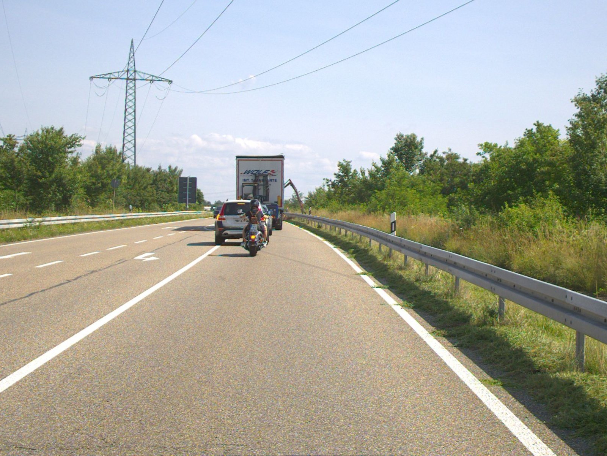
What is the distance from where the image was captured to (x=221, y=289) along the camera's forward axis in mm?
21096

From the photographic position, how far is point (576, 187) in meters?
40.2

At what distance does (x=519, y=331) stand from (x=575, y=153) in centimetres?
2931

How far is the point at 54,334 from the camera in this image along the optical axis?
46.3 ft

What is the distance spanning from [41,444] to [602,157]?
3424cm

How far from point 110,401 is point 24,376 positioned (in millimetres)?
1963

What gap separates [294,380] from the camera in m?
10.7

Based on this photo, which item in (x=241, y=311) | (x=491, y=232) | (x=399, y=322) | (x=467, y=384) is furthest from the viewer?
(x=491, y=232)

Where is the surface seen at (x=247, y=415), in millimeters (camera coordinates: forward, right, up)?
(8978, -386, -1284)

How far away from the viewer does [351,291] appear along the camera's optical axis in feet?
68.7

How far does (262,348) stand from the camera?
12939 mm

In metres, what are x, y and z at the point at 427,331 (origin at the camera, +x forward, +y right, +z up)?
(14.68, 1.40, -1.15)

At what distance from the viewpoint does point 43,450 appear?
783cm

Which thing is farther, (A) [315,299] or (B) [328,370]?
(A) [315,299]

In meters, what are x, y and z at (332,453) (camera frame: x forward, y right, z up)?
(7.72, 0.17, -1.33)

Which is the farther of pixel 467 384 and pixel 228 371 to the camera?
pixel 228 371

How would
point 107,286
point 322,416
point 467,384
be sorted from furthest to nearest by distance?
point 107,286
point 467,384
point 322,416

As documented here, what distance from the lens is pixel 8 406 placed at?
9.34 m

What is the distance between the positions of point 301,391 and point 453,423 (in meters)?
1.69

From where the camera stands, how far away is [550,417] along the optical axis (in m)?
9.05

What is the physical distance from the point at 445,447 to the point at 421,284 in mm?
13380

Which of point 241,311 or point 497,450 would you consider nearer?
point 497,450

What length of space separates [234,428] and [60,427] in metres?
1.13
